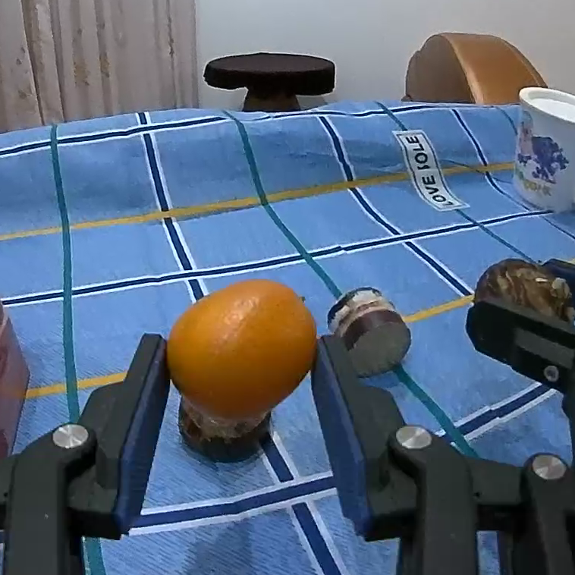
> On the image's horizontal axis, does the orange at (242, 347) fall left or right of the blue checked cloth at (99, 227)?
[A] left [B] right
B
> Imagine the robot picked up the blue checked cloth at (99, 227) and placed it at the orange at (242, 347). Would it have moved the object closer to the camera or farther from the camera?
[A] farther [B] closer
B
> Given a maximum jaw aperture of 20 mm, is the orange at (242, 347) too wide to be grasped between the jaws?
[A] No [B] Yes
B
> On the screen, to get to the blue checked cloth at (99, 227), which vertical direction does the orange at (242, 347) need to take?
[A] up [B] down
A
